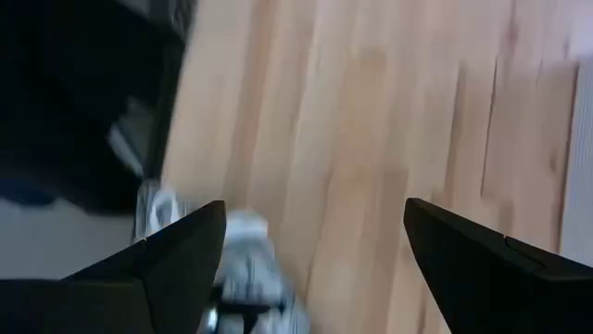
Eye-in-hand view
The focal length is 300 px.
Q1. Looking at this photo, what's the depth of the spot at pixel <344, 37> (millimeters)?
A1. The spot at pixel <344, 37> sits about 357 millimeters away.

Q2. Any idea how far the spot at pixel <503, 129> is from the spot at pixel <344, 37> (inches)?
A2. Somewhere around 8.6 inches.

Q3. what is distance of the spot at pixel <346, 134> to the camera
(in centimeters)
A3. 35.2 centimeters.

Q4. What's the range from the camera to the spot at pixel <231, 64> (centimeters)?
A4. It's 35.2 centimeters away.

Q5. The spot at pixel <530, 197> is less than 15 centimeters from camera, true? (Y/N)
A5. N

